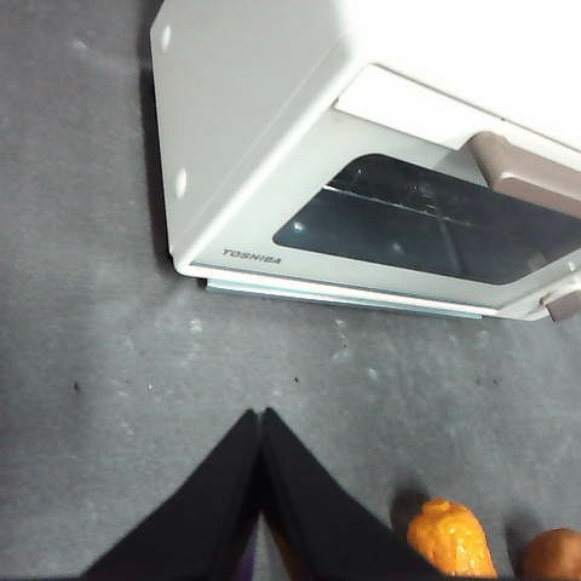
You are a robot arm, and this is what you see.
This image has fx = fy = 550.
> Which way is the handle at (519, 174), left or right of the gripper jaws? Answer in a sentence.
Relative to the gripper, the handle at (519, 174) is on the right.
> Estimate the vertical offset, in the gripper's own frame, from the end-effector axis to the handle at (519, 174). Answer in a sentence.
The gripper's vertical error to the handle at (519, 174), expressed in its own frame, is 3.3 centimetres up.
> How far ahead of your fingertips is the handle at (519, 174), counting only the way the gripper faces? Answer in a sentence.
Depth-wise, along the approach, the handle at (519, 174) lies in front of the fingers by 14.6 centimetres.
